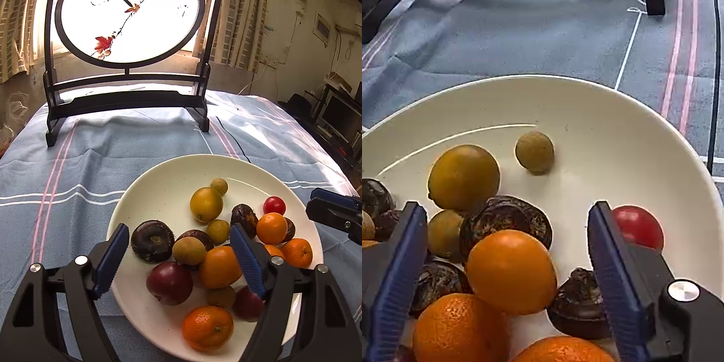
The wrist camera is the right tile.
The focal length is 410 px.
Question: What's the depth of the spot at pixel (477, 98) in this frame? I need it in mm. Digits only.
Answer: 272

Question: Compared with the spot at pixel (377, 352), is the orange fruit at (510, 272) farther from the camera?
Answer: yes

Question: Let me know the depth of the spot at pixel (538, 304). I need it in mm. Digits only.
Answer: 166

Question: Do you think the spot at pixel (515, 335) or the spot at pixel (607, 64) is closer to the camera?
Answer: spot at pixel (515, 335)

